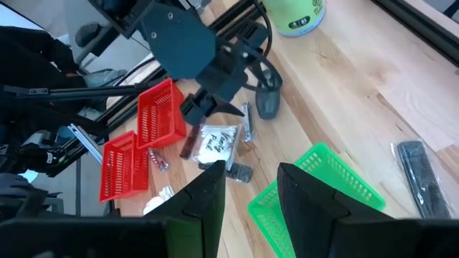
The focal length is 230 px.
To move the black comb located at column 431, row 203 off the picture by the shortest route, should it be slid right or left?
right
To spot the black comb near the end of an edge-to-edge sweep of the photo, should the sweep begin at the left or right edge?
left
